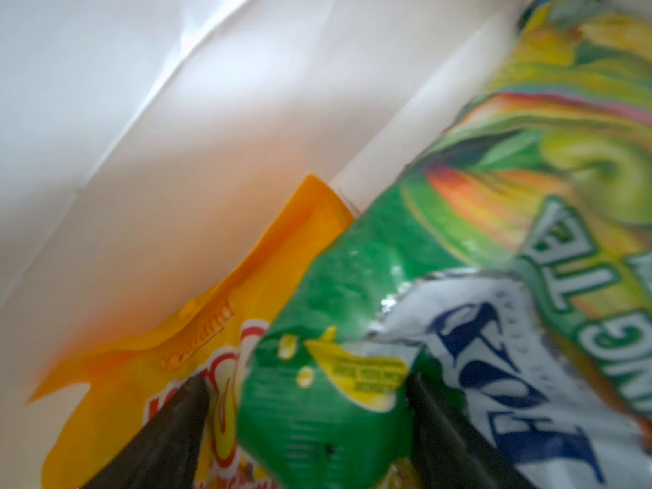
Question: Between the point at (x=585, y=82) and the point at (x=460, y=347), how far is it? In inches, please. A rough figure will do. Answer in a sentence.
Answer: The vector from the point at (x=460, y=347) to the point at (x=585, y=82) has a length of 3 inches.

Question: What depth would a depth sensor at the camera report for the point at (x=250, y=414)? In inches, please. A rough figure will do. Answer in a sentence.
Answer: The point at (x=250, y=414) is at a depth of 3 inches.

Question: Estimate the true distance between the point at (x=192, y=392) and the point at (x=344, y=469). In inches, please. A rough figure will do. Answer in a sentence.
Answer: Taking depth into account, the point at (x=192, y=392) and the point at (x=344, y=469) are 2 inches apart.

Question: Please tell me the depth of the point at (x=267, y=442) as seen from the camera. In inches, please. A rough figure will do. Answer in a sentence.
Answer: The depth of the point at (x=267, y=442) is 3 inches.

